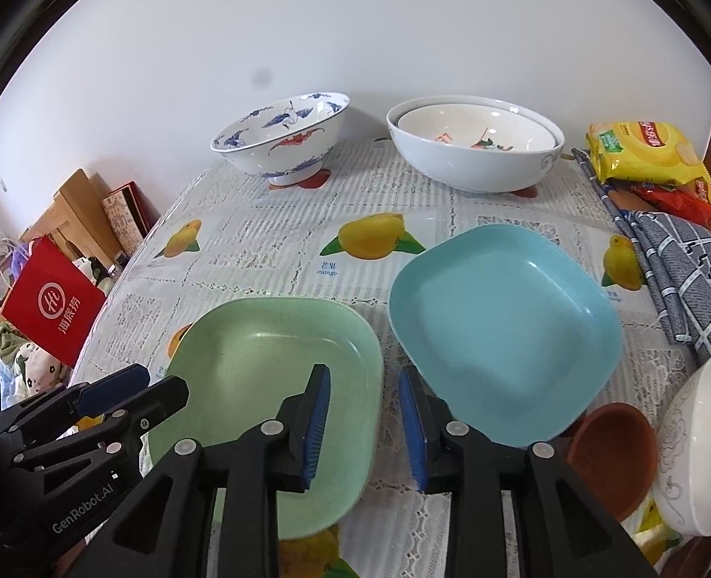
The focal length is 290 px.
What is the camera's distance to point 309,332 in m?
0.186

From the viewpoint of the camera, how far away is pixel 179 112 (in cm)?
40.0

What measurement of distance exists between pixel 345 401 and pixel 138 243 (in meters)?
0.761

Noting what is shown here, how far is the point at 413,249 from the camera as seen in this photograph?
0.759 feet

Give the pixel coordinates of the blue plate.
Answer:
(504, 328)

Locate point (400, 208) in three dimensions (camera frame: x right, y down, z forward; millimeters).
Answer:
(43, -78, 270)

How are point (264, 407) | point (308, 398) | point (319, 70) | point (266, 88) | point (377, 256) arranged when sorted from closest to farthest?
1. point (308, 398)
2. point (264, 407)
3. point (377, 256)
4. point (319, 70)
5. point (266, 88)

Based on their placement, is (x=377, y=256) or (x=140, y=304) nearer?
(x=377, y=256)

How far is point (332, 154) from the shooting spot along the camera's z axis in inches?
14.93

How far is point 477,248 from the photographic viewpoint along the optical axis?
0.659ft

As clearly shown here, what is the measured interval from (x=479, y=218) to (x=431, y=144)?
77mm

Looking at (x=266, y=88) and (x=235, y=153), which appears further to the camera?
(x=266, y=88)

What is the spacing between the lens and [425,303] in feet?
0.622

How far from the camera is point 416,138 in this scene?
22.4cm

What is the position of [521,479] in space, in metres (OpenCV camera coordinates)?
(0.046, 0.052, 0.057)

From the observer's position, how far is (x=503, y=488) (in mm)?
59

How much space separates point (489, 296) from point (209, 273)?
0.823ft

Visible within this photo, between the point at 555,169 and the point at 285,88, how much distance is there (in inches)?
15.95
